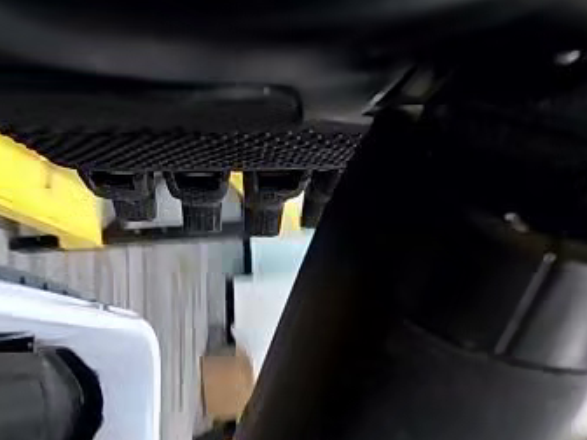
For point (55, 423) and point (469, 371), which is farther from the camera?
Point (55, 423), I'd say.
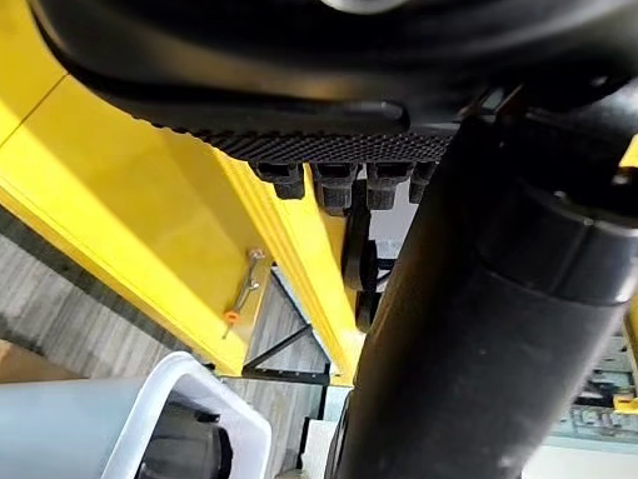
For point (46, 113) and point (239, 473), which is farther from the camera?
Point (239, 473), I'd say.
